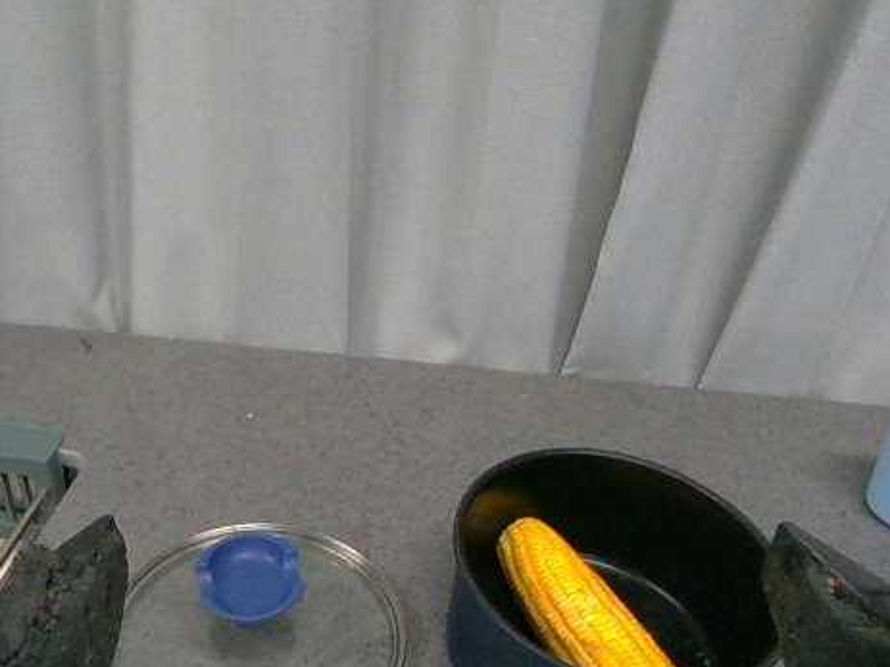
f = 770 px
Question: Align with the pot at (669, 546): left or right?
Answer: right

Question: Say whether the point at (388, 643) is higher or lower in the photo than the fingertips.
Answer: lower

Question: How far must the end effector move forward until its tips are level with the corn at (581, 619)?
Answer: 7.8 inches

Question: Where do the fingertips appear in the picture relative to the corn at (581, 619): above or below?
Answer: above

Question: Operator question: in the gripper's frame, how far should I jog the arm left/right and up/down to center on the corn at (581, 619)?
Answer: right by 3.8 inches; down by 8.5 inches

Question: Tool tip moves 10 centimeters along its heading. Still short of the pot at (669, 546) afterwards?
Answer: yes

